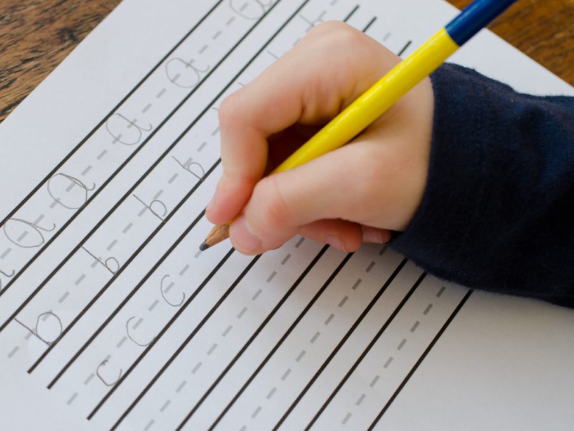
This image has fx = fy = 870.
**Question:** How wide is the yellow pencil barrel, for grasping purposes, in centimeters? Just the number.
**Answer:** 0.8

